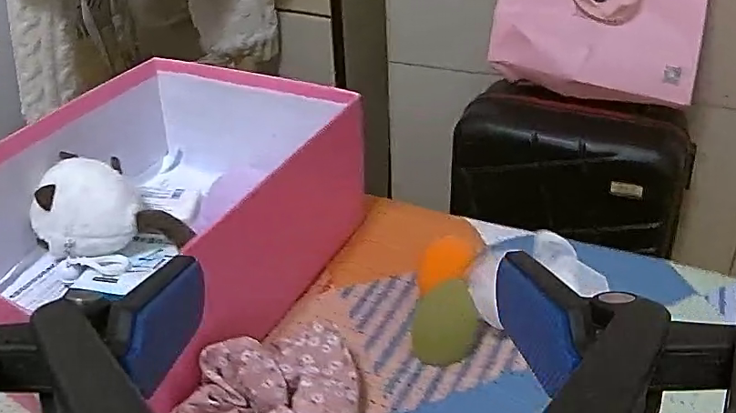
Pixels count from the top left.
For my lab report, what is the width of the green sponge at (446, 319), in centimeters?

4.3 cm

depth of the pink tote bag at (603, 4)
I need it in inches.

36.6 in

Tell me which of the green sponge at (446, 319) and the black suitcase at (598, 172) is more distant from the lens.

the black suitcase

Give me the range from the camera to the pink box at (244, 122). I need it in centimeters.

55.5 cm

